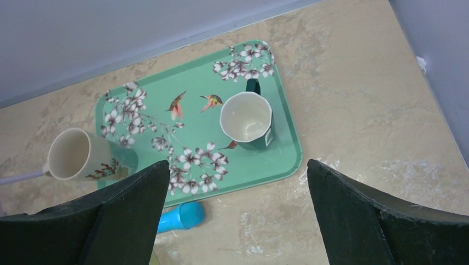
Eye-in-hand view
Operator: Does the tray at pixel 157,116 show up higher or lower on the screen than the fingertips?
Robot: Higher.
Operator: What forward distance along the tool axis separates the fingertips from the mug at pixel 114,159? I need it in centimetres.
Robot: Around 20.0 centimetres.
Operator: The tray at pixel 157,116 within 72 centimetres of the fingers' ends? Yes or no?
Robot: Yes.
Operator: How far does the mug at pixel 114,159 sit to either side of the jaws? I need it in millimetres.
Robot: 236 millimetres left.
